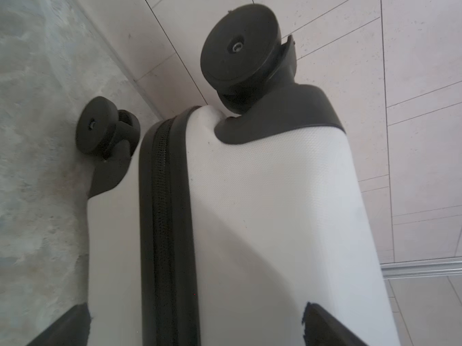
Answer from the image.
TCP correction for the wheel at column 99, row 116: 9.5 cm left, 4.1 cm up
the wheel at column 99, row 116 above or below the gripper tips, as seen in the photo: above
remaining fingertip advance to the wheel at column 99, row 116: 17.2 cm
